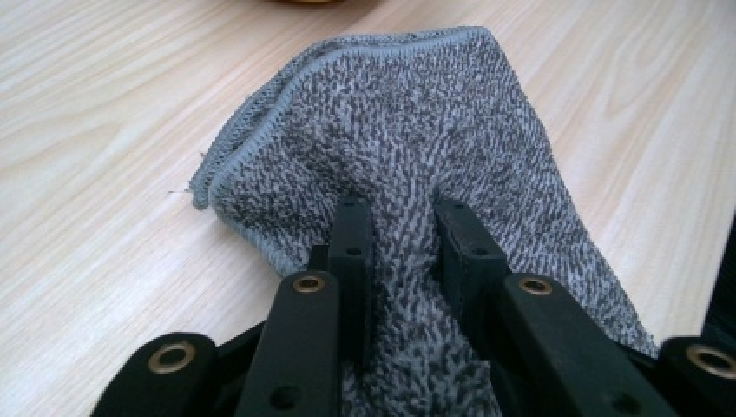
The surface at (x=443, y=49) is how far from the camera?
Its depth is about 145 mm.
Out of the surface at (x=138, y=112) and the surface at (x=565, y=68), which is closer in?
the surface at (x=138, y=112)
depth from camera for the surface at (x=544, y=301)
Approximately 67 mm.
Please identify which of the surface at (x=598, y=291) and the surface at (x=33, y=152) is nearest the camera.
Should be the surface at (x=598, y=291).
Let me know whether the surface at (x=205, y=297) is farther from the camera than 60 mm. (yes/no)
Yes.
